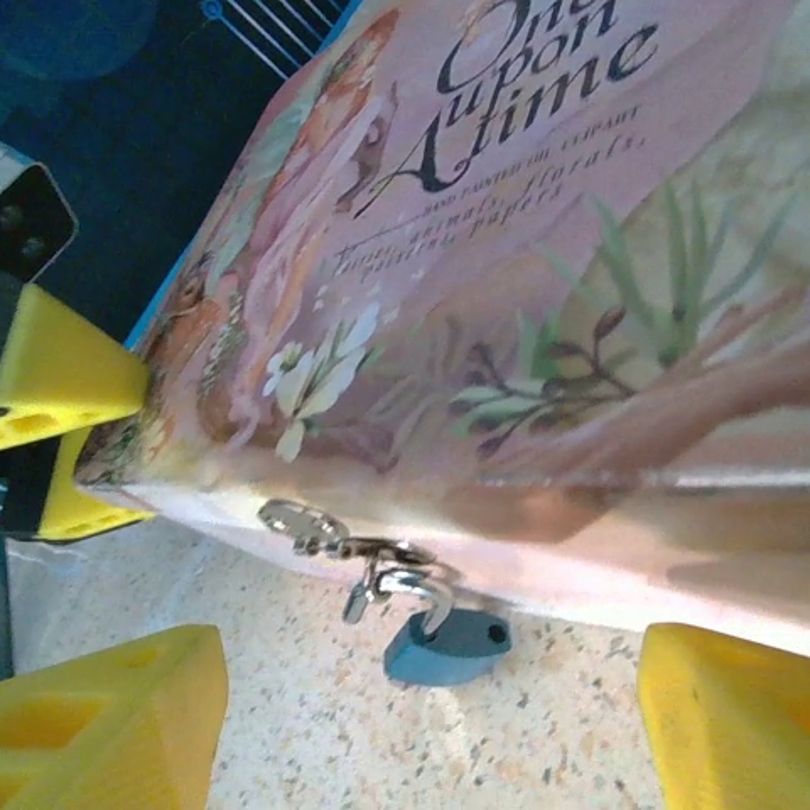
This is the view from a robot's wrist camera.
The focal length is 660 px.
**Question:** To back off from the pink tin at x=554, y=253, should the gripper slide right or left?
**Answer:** Left.

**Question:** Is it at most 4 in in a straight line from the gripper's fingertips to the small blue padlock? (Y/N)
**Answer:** Y.

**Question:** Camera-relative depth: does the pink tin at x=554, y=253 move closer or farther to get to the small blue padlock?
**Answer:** Farther.

